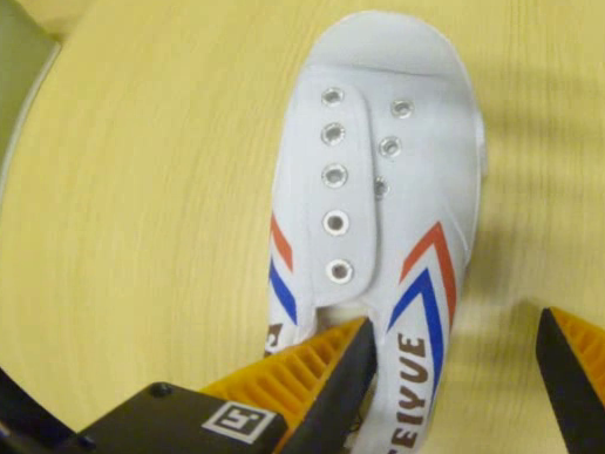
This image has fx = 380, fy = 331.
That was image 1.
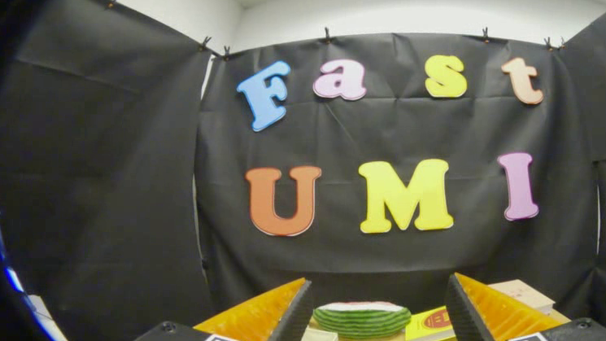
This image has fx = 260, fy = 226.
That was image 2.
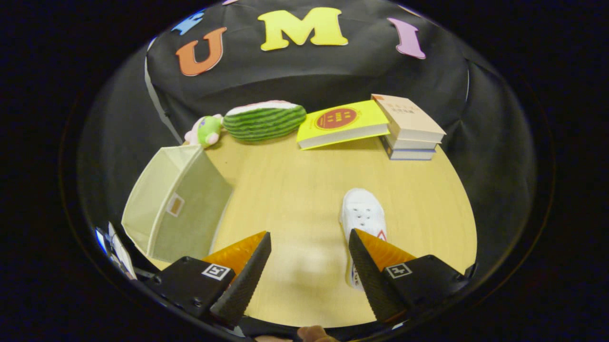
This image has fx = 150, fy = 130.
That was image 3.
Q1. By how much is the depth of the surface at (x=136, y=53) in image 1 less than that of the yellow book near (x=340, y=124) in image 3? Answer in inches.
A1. 6.3

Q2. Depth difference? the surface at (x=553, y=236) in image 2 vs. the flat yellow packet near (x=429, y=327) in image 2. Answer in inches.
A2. 4.2

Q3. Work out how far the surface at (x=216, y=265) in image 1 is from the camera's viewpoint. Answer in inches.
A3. 7.7

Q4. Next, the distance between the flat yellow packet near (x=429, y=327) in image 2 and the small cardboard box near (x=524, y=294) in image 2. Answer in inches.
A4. 13.4

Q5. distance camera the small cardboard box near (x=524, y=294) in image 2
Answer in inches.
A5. 20.1

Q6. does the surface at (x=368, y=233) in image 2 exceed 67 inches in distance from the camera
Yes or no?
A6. No.

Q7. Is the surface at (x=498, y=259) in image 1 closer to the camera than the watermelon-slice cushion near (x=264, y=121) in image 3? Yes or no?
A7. Yes.

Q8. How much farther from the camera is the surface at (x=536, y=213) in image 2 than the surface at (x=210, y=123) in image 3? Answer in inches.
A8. 10.2

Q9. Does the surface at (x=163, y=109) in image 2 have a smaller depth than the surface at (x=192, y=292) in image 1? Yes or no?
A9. No.

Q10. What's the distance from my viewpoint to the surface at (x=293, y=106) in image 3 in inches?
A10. 17.8

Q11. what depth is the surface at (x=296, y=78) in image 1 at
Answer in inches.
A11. 8.0

